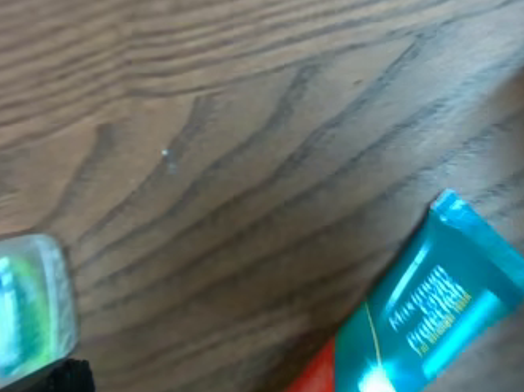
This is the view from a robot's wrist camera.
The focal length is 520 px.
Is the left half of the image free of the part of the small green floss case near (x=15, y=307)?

no

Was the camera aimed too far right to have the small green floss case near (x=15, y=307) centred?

yes

